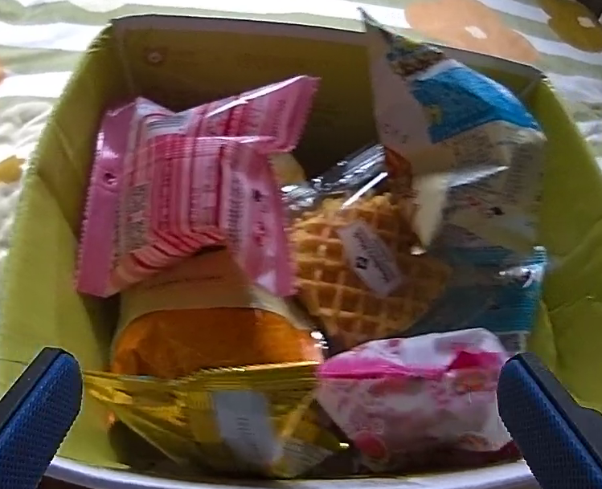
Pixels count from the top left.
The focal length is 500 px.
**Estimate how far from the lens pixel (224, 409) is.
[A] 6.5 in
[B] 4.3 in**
A

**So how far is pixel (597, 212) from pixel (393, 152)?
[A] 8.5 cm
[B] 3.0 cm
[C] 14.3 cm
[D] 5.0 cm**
C

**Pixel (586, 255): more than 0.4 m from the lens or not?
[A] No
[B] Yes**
A

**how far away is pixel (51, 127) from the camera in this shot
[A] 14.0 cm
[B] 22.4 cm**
B

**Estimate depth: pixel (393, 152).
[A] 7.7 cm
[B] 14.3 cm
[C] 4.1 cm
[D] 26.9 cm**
D

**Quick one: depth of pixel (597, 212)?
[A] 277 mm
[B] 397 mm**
A

